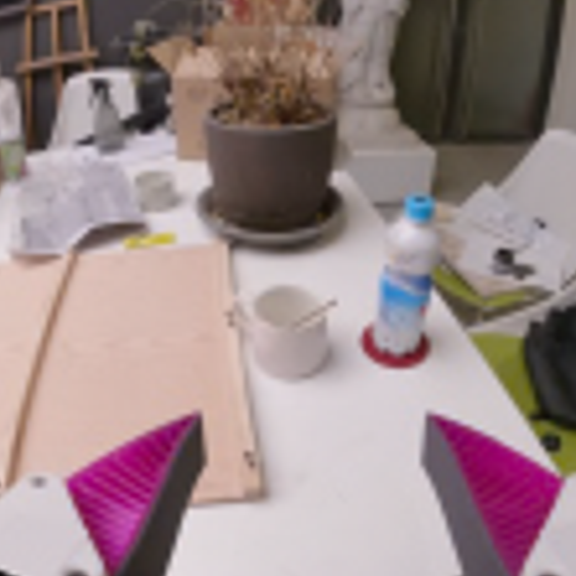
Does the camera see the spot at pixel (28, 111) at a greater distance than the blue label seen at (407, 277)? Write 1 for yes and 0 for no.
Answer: 1
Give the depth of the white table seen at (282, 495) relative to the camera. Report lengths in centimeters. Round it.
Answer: Roughly 42 cm from the viewpoint.
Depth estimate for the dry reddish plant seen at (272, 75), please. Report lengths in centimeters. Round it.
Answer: About 69 cm from the camera.
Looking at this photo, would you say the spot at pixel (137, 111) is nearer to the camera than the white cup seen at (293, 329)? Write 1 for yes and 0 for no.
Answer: 0
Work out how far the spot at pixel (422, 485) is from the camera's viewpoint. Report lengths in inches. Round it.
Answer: Approximately 17 in.
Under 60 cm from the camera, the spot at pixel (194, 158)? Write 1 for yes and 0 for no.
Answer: 0
